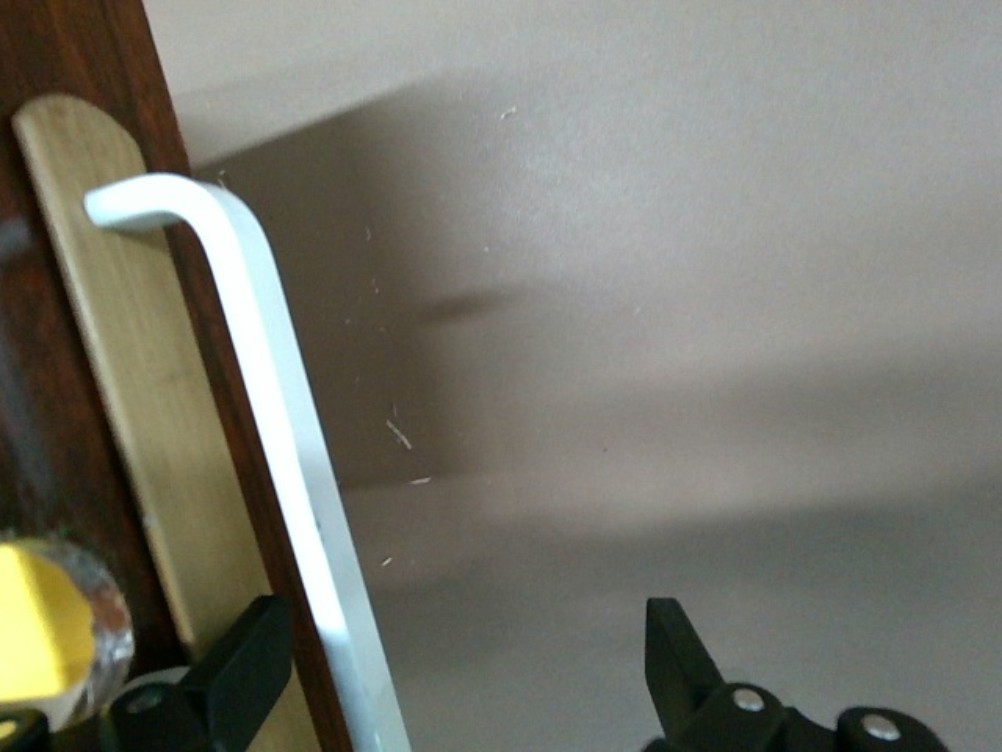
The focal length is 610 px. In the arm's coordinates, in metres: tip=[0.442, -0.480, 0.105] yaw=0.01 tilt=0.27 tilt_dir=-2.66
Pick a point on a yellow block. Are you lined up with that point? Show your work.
Yellow block: pixel (47, 638)
Going straight down, the gripper lands at: (543, 469)
Offset right in the picture: about -0.065 m
Offset up in the picture: about 0.024 m, ignoring height (the point only appears below the landing spot because of the viewpoint)
Picture right, in the arm's axes = (cos(yaw), sin(yaw)) = (cos(0.01), sin(0.01)) = (1.000, 0.010)
Picture up, in the arm's axes = (-sin(yaw), cos(yaw)) = (-0.010, 1.000)
Move = offset right * picture right + offset up * picture up = -0.065 * (1.000, 0.010) + 0.024 * (-0.010, 1.000) = (-0.065, 0.023) m
New position = tip + move = (0.442, -0.480) + (-0.065, 0.023) = (0.377, -0.457) m
Length of the move = sqrt((-0.065)^2 + 0.023^2) = 0.069 m
Lined up (within 0.02 m)? 0.069 >= 0.02, so no
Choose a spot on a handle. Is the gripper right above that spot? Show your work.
Handle: pixel (158, 199)
Going straight down, the gripper lands at: (543, 469)
Offset right in the picture: about -0.056 m
Offset up in the picture: about 0.108 m
Picture right, in the arm's axes = (cos(yaw), sin(yaw)) = (cos(0.01), sin(0.01)) = (1.000, 0.010)
Picture up, in the arm's axes = (-sin(yaw), cos(yaw)) = (-0.010, 1.000)
Move = offset right * picture right + offset up * picture up = -0.056 * (1.000, 0.010) + 0.108 * (-0.010, 1.000) = (-0.057, 0.107) m
New position = tip + move = (0.442, -0.480) + (-0.057, 0.107) = (0.385, -0.373) m
Length of the move = sqrt((-0.057)^2 + 0.107^2) = 0.121 m
Lined up (within 0.02 m)? 0.121 >= 0.02, so no
